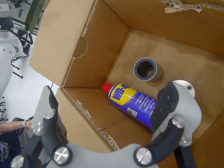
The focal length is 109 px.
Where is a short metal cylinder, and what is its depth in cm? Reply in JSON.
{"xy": [147, 70], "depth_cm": 27.8}
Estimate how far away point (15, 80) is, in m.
2.715
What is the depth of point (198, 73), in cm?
22.6
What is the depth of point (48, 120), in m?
0.078
